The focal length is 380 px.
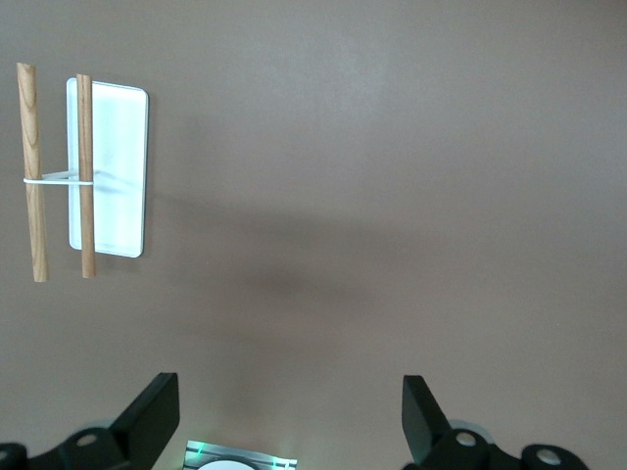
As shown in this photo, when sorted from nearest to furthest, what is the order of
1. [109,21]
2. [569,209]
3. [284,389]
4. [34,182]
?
[34,182] → [109,21] → [569,209] → [284,389]

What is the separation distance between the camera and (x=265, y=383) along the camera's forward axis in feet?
2.057

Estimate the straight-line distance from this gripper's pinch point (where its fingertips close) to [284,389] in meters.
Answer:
0.504

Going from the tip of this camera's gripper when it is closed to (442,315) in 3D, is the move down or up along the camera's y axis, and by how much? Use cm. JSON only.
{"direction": "down", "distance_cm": 5.8}

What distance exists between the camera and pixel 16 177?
1.777 feet

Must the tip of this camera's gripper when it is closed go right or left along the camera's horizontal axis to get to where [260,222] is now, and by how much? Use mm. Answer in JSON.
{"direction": "left", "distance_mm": 72}

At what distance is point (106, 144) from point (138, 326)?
0.928 feet

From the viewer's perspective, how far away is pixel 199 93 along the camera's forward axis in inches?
20.10

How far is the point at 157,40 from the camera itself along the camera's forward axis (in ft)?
1.620

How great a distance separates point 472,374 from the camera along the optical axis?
2.032ft

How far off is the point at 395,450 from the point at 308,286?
0.344 meters

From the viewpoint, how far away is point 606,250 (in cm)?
56.2

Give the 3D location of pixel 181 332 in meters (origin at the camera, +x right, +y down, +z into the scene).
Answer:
(-0.215, 0.149, 0.605)

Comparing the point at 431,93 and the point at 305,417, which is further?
the point at 305,417

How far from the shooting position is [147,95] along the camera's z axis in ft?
1.664

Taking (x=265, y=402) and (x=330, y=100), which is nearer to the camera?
(x=330, y=100)

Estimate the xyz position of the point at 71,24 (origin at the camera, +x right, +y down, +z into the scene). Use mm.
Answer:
(-320, -279, 490)

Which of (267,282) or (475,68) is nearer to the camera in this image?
(475,68)

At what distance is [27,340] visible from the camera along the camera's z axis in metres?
0.611

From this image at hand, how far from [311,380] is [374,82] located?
466 millimetres

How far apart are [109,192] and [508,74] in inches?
22.60

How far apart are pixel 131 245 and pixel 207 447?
1.254 feet

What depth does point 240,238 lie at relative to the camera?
1.847 feet

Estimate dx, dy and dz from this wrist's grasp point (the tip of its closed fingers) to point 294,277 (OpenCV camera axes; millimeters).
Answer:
(-23, -4, 414)

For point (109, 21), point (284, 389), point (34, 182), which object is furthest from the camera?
point (284, 389)

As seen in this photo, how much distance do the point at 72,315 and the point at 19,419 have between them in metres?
0.233

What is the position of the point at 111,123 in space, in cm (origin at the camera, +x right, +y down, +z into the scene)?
(-28.0, -15.8, 51.4)
